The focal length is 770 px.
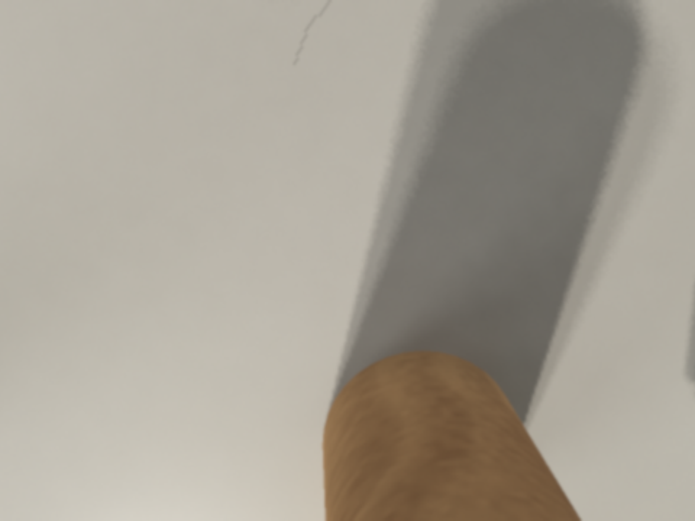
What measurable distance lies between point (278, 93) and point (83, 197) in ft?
0.09

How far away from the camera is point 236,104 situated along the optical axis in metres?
0.09

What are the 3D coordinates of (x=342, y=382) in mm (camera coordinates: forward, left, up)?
(102, 1, -16)

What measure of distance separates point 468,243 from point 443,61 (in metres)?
0.02

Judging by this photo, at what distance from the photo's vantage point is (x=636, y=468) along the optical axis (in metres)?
0.11

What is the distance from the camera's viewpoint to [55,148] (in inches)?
3.66

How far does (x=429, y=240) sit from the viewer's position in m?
0.10

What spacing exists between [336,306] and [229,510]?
0.106ft

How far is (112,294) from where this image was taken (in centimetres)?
9.7

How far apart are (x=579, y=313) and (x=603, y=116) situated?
25 millimetres

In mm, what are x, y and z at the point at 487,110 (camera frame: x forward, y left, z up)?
(94, -17, 18)

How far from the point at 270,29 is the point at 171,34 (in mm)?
12

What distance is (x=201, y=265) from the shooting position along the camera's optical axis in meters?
0.10

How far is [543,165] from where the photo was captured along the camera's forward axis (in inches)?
3.79

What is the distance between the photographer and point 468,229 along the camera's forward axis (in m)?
0.10

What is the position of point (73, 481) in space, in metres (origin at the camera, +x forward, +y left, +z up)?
(0.103, 0.037, -0.030)

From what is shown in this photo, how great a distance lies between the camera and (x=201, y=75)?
0.09m
